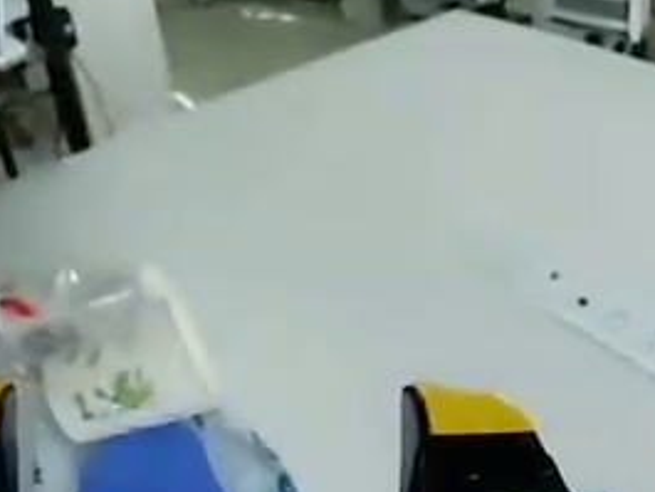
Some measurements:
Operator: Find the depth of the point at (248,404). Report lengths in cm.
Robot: 30.7 centimeters
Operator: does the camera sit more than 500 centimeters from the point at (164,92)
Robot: No
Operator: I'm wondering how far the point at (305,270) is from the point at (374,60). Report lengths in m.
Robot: 0.467 meters
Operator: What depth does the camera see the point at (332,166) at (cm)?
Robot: 51.9 centimeters
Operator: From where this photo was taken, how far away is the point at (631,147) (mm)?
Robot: 523 millimeters
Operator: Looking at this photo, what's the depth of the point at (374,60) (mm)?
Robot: 753 millimeters
